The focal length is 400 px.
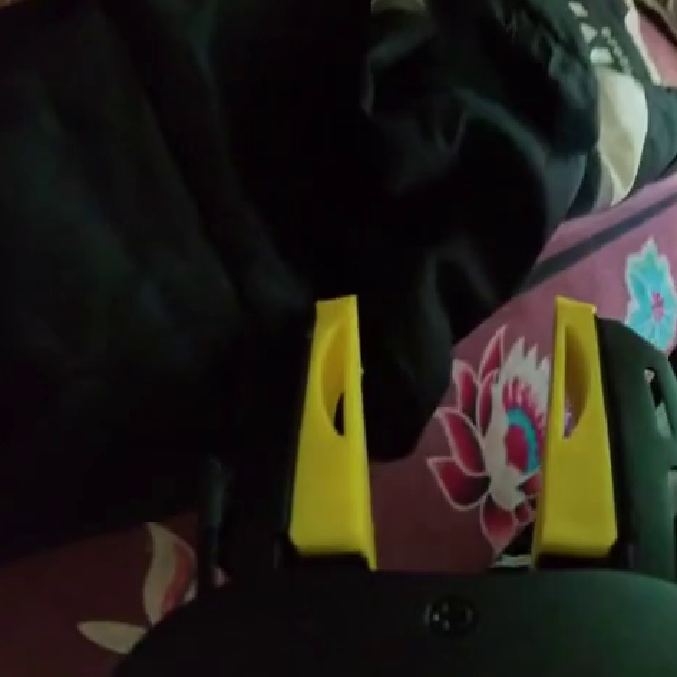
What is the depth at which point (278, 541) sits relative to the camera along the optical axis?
70 millimetres

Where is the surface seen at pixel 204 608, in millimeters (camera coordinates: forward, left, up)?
(56, 24, -42)

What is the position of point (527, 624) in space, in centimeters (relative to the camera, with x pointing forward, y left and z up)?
(4.4, -2.2, -4.0)

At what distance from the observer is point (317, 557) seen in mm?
68

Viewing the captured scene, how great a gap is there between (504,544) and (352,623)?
13.21 inches

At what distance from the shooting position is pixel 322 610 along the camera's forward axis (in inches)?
2.07

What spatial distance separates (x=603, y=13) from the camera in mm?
429

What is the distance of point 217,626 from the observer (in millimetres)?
54

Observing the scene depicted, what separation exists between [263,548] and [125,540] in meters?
0.170

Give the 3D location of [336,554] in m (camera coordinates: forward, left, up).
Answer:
(0.068, 0.002, -0.038)

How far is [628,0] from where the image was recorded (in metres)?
0.468

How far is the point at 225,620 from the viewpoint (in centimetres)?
5.4

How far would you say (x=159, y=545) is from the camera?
0.194 meters

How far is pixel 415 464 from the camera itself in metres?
0.271
